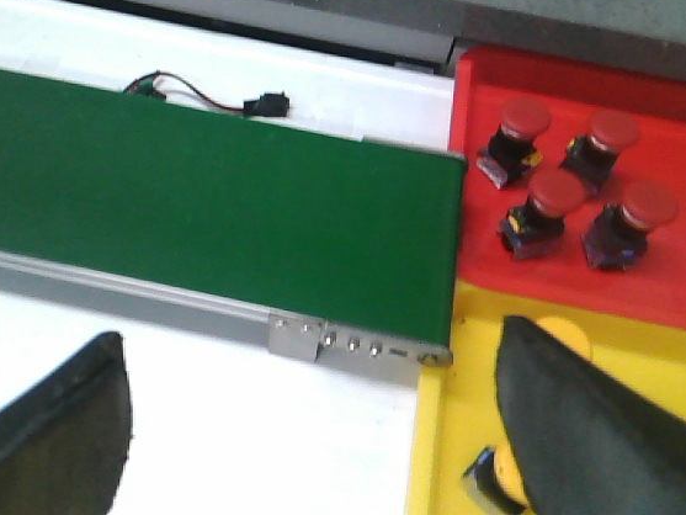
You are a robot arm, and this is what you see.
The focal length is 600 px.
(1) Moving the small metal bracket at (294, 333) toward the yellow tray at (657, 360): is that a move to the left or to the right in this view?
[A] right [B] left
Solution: A
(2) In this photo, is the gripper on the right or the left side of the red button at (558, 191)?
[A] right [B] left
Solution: B
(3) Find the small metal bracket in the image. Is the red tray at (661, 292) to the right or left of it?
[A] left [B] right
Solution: B
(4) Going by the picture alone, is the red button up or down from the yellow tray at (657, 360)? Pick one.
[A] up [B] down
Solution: A
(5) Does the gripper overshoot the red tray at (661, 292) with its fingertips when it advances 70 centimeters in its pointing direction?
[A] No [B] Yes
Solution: B
